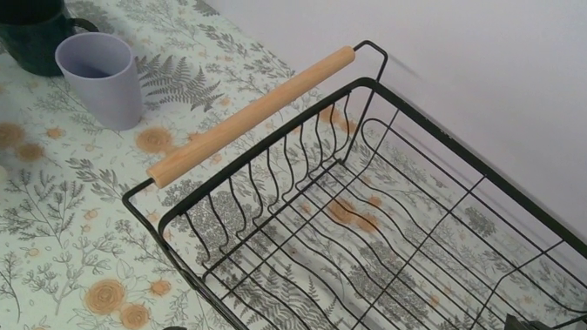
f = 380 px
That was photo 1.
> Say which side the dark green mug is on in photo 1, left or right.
left
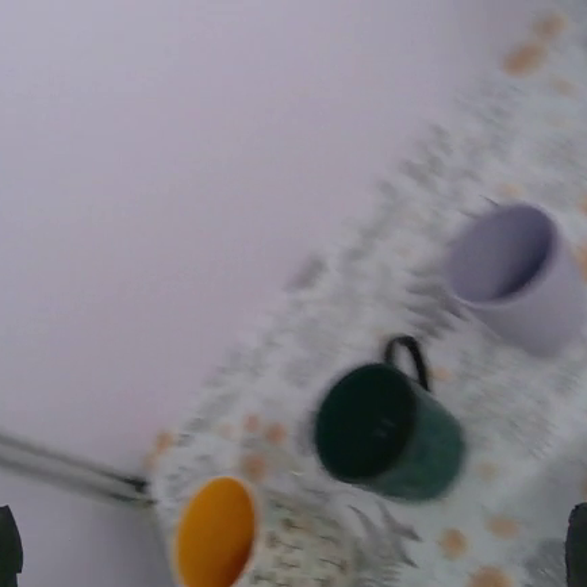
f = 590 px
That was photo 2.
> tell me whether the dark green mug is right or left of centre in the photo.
right
